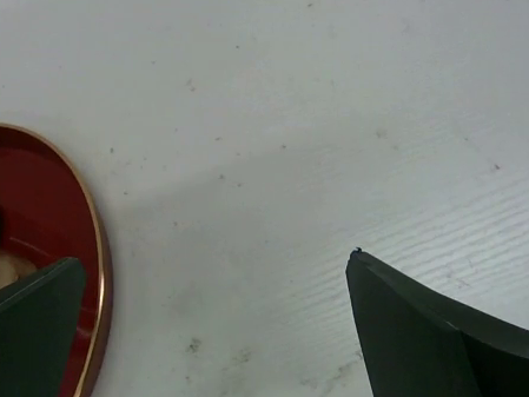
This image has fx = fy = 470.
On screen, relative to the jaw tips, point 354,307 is lower.
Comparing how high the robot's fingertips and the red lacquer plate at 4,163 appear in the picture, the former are lower.
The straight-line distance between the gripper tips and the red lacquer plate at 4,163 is 29.6 cm.
